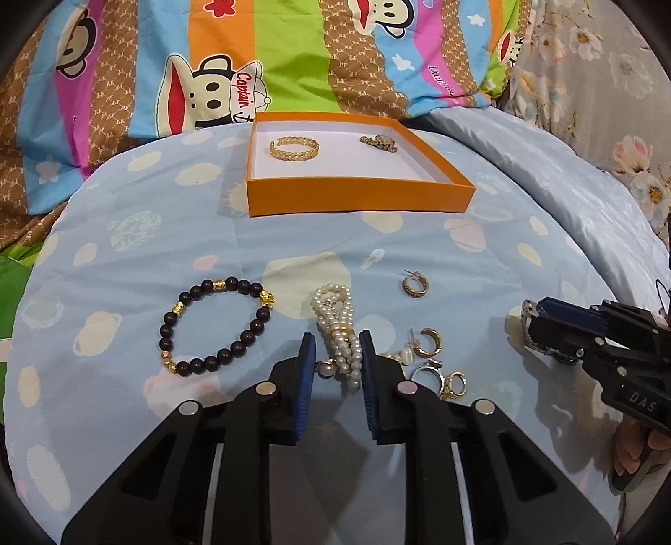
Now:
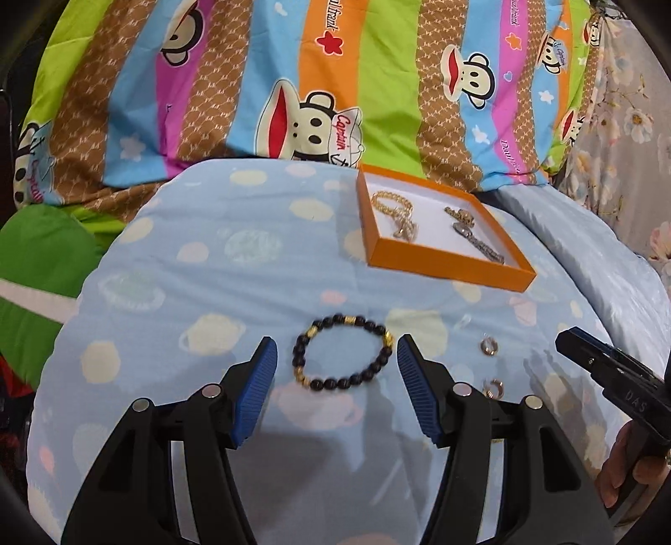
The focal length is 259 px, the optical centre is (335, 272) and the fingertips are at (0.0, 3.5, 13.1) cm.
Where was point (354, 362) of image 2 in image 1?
[226, 335]
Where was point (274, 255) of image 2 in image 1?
[153, 233]
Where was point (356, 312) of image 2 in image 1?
[228, 274]
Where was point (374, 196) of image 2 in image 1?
[270, 143]
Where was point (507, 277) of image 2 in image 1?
[436, 196]
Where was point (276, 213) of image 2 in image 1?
[162, 188]
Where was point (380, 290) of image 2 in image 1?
[264, 242]
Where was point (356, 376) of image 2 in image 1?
[225, 351]
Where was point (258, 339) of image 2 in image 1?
[132, 328]
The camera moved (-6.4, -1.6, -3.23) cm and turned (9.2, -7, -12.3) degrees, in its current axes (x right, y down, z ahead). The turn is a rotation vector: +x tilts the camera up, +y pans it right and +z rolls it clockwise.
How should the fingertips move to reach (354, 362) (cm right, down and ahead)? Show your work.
In image 1: (226, 335)
Lens distortion: too large to triangulate
Depth ≈ 16.0 cm
Right of the camera ≈ 1.2 cm
Down from the camera ≈ 5.9 cm
Offset = (right, down, depth) - fingertips = (1.2, 5.9, 16.0) - (0.0, 3.5, 13.1) = (1.2, 2.4, 2.9) cm
Between the fingers? no
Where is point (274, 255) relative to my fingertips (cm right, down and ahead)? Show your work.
In image 1: (153, 233)
Lens distortion: too large to triangulate
Depth ≈ 22.0 cm
Right of the camera = (x - centre x) * depth / focal length = (274 - 335) * 22.0 / 259 = -5.2 cm
Down from the camera = (y - centre y) * depth / focal length = (255 - 272) * 22.0 / 259 = -1.4 cm
Offset = (right, down, depth) - fingertips = (-5.2, -1.4, 22.0) - (0.0, 3.5, 13.1) = (-5.2, -4.9, 8.9) cm
Between the fingers? no
